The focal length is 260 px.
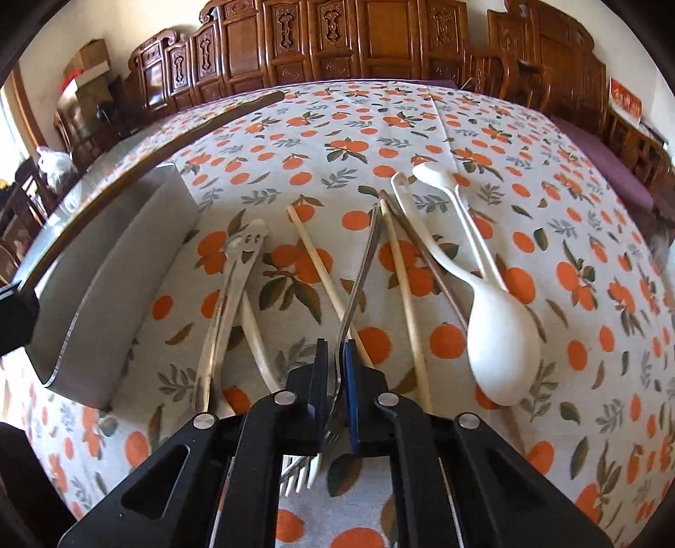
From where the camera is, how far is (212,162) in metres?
0.28

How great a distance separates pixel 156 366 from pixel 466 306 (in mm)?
198

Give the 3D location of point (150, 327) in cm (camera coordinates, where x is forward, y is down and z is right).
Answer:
(15.1, 3.1, -13.4)

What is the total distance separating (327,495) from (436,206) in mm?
202

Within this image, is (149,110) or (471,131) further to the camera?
(149,110)

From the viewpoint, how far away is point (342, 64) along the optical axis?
0.85 meters

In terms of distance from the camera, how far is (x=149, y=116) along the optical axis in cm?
113.9

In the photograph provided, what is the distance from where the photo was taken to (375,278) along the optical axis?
0.508 feet

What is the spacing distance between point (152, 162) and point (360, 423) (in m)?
0.11

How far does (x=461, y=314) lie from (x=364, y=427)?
0.09 m

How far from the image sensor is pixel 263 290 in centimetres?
15.9

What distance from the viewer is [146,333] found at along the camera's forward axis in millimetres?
149

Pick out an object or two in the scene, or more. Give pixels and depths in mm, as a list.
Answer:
- smiley-handled metal utensil [236,270]: 163 mm
- metal fork [359,278]: 154 mm

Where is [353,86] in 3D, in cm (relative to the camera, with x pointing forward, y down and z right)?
(42.2, -40.9, 3.6)

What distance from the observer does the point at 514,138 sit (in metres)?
0.26

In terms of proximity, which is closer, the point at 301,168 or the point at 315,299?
the point at 315,299

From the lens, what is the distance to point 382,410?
0.245 feet

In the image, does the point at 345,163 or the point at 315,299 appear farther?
the point at 345,163
